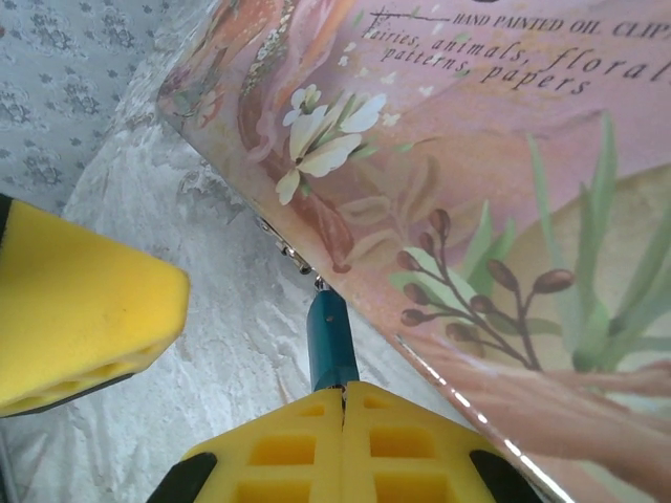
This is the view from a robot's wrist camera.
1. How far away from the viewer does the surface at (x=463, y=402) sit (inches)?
approximately 2.3 inches
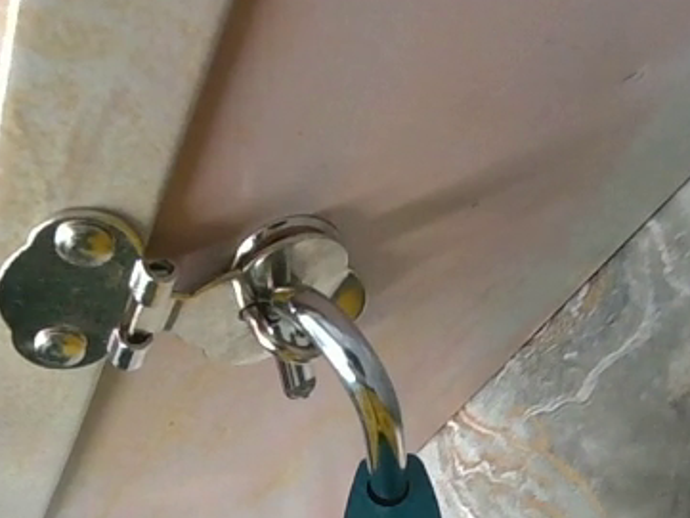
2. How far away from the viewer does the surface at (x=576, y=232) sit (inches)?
approximately 3.8 inches
